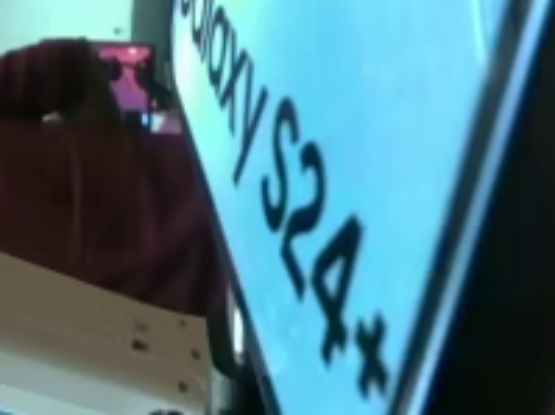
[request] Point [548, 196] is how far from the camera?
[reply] From the viewpoint of this photo, point [548, 196] is 3.8 centimetres away.
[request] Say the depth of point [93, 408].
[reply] The distance between the lens and point [93, 408] is 38.3 centimetres.
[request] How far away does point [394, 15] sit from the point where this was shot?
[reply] Seen from the camera, point [394, 15] lies at a depth of 4.7 centimetres.
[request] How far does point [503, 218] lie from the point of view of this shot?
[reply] Point [503, 218] lies at roughly 3.8 centimetres from the camera.
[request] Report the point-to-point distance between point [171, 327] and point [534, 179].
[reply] The actual distance between point [171, 327] and point [534, 179] is close to 38.4 centimetres.
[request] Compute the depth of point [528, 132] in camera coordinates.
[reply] The camera sees point [528, 132] at a depth of 3.7 centimetres.
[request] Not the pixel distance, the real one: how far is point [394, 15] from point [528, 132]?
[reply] A straight line from point [394, 15] to point [528, 132] would be 1.3 centimetres long.
